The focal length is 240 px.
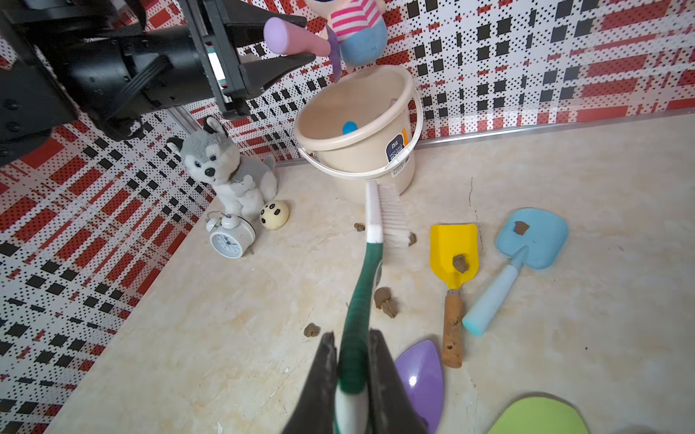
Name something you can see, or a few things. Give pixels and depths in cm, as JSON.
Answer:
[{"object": "yellow trowel", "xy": [453, 240], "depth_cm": 38.3}, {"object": "bucket", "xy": [360, 150], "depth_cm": 37.5}, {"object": "light-blue trowel", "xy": [534, 245], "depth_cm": 34.4}]

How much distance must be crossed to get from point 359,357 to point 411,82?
390 mm

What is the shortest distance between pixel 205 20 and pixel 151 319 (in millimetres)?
613

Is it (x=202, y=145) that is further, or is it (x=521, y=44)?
(x=202, y=145)

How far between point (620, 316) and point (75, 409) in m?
0.90

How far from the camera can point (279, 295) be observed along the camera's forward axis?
461mm

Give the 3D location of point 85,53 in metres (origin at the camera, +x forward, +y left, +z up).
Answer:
(0.187, 0.205, 0.115)

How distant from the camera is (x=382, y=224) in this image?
16.1 cm

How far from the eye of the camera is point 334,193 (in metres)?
0.58

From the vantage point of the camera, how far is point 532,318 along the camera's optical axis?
0.979 feet

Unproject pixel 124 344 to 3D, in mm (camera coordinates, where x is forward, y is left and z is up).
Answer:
(536, 498, -270)

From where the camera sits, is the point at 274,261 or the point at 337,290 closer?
the point at 337,290

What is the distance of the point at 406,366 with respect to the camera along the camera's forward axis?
1.019 feet

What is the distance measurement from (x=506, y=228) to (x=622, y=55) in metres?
0.33

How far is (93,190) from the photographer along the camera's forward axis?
1.878 feet

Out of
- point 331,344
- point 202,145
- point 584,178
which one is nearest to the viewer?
point 331,344

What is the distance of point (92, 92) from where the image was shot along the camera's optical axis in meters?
0.19

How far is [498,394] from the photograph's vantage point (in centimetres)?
26.9
